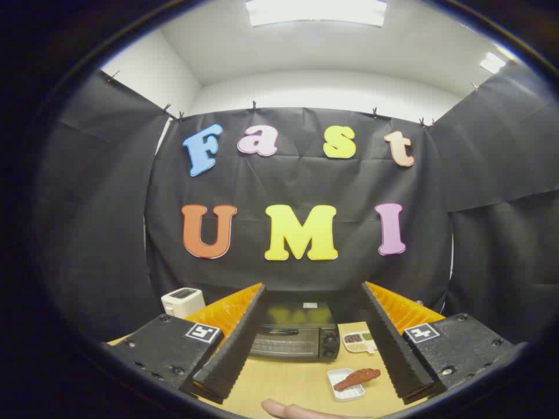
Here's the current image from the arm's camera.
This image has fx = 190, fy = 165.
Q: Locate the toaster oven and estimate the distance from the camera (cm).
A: x=294, y=334, 38.7 centimeters
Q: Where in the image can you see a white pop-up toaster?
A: x=183, y=301
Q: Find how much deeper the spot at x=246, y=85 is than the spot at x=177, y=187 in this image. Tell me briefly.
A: The spot at x=246, y=85 is 42.8 centimeters farther back.
